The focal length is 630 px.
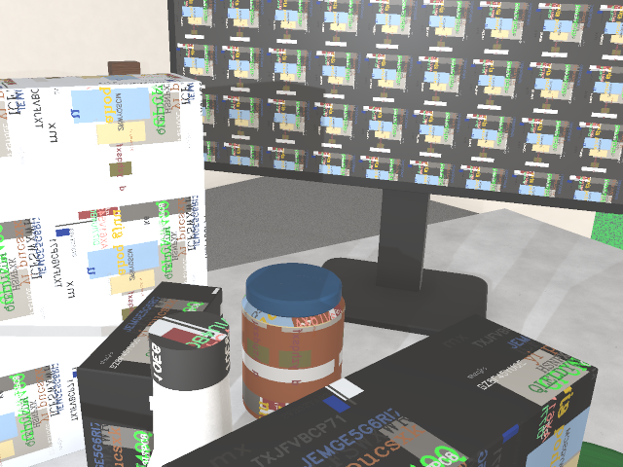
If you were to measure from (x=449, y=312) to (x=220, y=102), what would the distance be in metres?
0.372

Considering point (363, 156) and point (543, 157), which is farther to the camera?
point (363, 156)

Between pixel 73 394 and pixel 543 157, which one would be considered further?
pixel 543 157

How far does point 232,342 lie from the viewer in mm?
677

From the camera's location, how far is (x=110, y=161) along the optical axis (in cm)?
45.0

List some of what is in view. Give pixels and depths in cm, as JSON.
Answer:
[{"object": "monitor", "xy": [413, 118], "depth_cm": 70.8}, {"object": "jar", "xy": [290, 335], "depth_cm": 50.6}]

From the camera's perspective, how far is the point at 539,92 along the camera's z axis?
662mm

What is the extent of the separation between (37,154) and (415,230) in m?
0.461

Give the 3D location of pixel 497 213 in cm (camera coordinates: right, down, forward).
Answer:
(33.4, -3.6, 112.6)

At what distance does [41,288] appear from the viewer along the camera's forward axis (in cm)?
45.2

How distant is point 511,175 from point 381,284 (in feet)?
0.691

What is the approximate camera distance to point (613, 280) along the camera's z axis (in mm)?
863

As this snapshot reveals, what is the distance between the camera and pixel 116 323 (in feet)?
1.613

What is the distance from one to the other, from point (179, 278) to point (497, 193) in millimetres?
384

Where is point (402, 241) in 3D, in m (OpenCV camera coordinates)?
(0.112, 0.010, 0.770)

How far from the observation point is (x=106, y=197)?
0.456 m

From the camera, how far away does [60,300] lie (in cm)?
46.2

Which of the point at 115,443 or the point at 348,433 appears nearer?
the point at 348,433
